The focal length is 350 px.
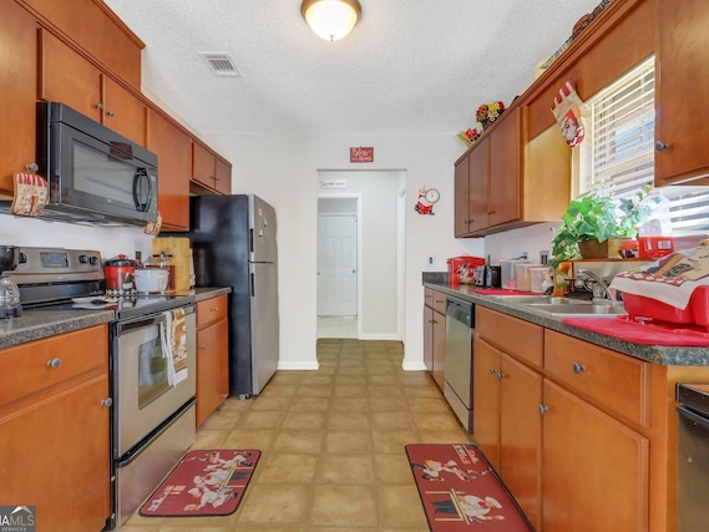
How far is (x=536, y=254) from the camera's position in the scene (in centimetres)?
264

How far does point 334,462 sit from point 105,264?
1.76 meters

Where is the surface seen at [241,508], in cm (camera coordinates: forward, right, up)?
(156, -50, -108)

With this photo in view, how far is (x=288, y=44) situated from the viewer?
2157 millimetres

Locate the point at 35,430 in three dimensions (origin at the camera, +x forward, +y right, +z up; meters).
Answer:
(1.06, -0.95, -0.49)

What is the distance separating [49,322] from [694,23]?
2.19m

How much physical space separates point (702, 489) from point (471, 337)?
133cm

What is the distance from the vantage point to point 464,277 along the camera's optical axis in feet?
11.0

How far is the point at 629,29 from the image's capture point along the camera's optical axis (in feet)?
4.40

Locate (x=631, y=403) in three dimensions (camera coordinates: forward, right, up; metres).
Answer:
(0.87, 0.69, -0.34)

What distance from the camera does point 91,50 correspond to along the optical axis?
186cm

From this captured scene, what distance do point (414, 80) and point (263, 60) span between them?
3.49 ft

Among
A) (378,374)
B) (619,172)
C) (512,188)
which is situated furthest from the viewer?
(378,374)

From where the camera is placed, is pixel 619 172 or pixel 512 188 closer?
pixel 619 172

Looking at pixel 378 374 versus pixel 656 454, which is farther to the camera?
pixel 378 374

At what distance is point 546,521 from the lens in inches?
49.5

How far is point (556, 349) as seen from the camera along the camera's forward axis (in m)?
1.20

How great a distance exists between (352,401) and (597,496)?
6.33 ft

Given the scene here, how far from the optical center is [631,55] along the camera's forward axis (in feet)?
4.40

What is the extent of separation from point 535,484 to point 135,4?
2.89m

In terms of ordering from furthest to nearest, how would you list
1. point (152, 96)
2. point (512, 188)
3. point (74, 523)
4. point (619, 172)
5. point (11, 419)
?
point (152, 96)
point (512, 188)
point (619, 172)
point (74, 523)
point (11, 419)

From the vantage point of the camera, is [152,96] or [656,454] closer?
[656,454]

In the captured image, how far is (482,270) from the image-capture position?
9.94 ft
